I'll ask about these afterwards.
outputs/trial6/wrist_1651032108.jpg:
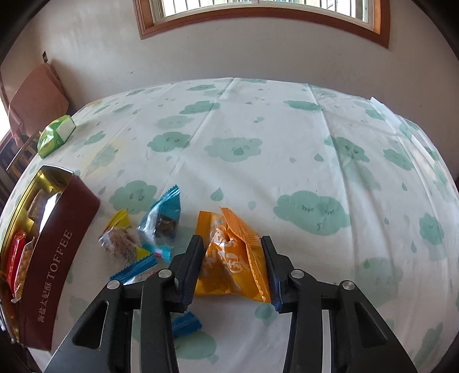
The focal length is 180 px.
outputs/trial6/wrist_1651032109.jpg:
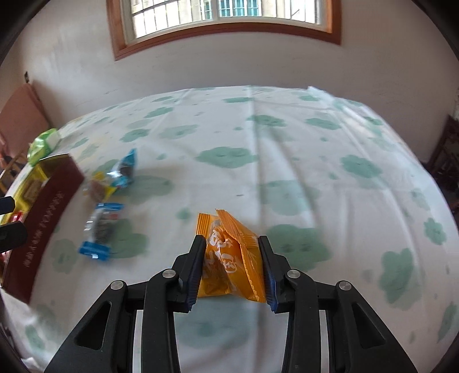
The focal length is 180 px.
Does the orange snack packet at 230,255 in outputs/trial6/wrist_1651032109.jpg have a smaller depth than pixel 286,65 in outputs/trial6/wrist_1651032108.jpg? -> Yes
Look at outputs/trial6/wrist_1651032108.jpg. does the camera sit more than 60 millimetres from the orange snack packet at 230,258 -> Yes
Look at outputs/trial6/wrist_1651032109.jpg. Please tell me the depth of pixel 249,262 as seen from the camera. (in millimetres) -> ~87 millimetres
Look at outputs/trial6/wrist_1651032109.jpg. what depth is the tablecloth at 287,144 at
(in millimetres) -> ~225 millimetres
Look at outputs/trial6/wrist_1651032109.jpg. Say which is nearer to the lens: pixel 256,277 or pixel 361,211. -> Pixel 256,277
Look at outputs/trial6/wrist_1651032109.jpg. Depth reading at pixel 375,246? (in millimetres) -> ~119 millimetres
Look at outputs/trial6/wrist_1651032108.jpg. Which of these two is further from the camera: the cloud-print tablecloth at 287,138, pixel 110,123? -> Pixel 110,123
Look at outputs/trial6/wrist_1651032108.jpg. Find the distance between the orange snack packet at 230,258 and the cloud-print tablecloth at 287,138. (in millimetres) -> ~170 millimetres
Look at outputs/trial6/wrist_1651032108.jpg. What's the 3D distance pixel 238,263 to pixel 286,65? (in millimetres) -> ~1055 millimetres
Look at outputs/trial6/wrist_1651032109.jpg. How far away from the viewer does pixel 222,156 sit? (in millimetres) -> ~213 millimetres
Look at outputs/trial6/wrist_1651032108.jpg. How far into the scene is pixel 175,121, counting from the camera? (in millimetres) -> ~252 millimetres
